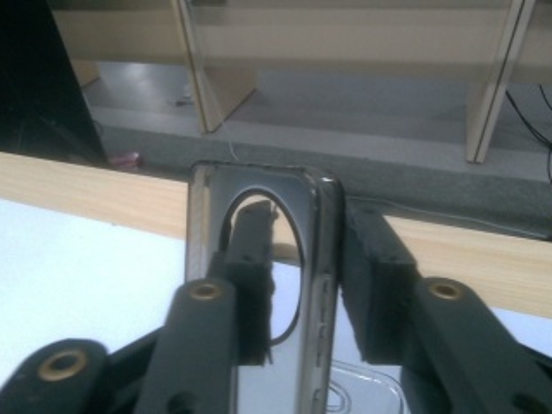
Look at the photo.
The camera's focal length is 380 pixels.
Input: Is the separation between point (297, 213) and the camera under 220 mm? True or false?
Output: True
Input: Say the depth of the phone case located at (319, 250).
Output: Approximately 95 mm
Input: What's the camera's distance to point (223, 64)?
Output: Approximately 1581 mm
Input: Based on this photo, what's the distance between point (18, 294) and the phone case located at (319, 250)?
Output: Approximately 290 mm
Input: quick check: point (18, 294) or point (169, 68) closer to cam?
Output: Point (18, 294)
